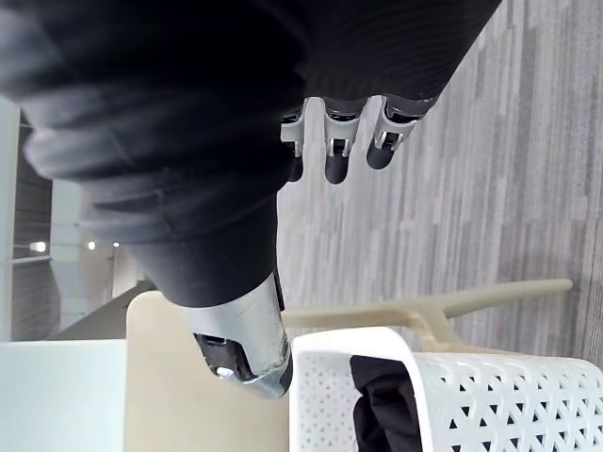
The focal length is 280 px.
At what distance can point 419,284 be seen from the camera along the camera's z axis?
91.2 cm

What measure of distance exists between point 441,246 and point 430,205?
133 millimetres

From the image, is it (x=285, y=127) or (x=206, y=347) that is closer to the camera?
(x=206, y=347)

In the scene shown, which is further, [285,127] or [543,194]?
[543,194]

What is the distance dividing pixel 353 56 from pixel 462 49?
3.3 cm

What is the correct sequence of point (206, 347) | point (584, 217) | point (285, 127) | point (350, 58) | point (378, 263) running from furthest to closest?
1. point (378, 263)
2. point (584, 217)
3. point (285, 127)
4. point (206, 347)
5. point (350, 58)

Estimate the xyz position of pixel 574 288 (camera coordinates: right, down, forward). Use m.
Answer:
(0.509, 0.096, 0.512)

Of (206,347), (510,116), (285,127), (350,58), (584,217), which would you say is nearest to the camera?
(350,58)

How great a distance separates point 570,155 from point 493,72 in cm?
29.1

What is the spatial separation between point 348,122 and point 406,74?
0.232ft

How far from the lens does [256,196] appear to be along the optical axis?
61 millimetres

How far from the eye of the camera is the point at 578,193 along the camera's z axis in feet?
1.678

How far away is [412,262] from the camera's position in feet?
3.121

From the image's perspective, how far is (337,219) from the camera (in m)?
1.552

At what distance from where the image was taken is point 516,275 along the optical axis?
2.022 ft

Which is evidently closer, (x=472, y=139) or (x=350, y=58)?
(x=350, y=58)

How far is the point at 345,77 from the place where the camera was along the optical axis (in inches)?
2.88

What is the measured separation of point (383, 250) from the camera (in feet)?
3.659

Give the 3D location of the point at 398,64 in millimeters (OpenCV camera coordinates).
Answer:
(25, -42, 69)

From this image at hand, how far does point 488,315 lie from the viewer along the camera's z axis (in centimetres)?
67.7

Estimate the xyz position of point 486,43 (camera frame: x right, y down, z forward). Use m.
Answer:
(0.475, -0.476, 0.698)

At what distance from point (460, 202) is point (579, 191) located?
10.55 inches

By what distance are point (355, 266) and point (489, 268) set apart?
2.247 feet
